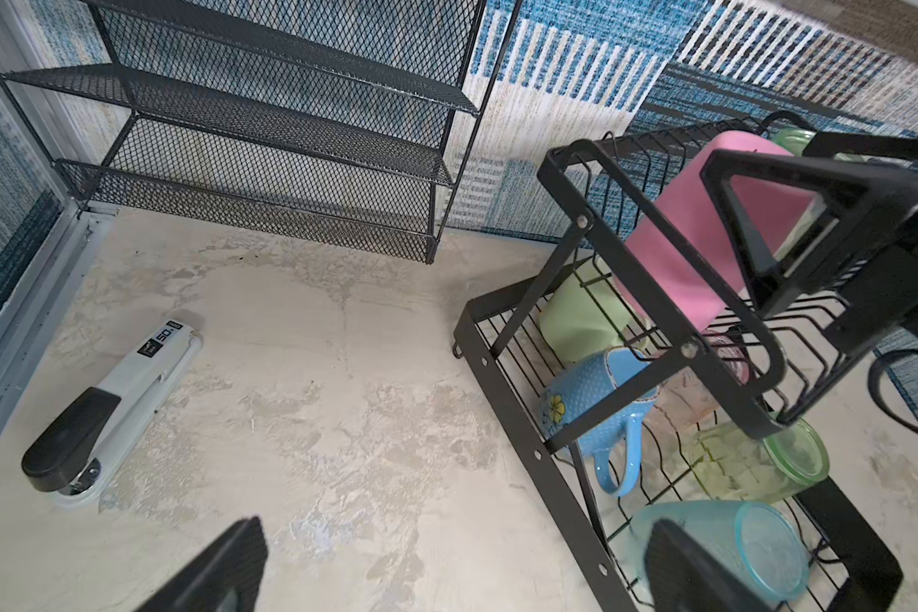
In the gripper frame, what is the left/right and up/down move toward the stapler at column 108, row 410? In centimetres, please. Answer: 26.3 centimetres to the left; 11.4 centimetres down
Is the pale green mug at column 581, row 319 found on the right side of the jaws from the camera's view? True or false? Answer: true
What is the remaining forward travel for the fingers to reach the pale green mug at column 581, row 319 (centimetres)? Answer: ~32.2 centimetres
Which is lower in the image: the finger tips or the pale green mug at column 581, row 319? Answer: the finger tips
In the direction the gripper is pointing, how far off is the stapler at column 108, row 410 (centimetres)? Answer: ~18.2 centimetres
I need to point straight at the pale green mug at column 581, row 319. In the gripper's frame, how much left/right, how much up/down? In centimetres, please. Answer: 13.3 centimetres to the right; 11.5 centimetres down
